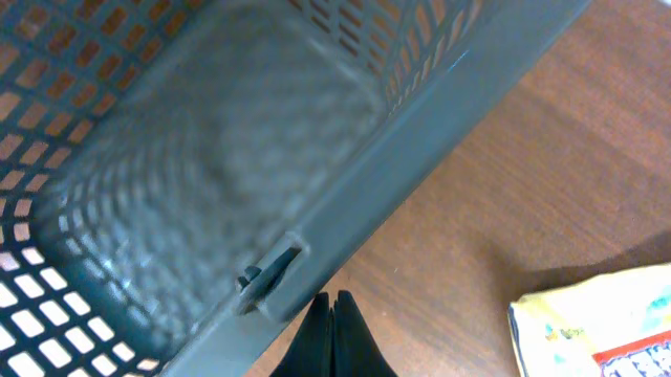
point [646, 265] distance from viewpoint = 33.3 centimetres
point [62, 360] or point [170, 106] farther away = Point [170, 106]
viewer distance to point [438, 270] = 35.2 centimetres
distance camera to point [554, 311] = 31.3 centimetres
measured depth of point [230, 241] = 33.4 centimetres
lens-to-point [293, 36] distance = 33.4 centimetres
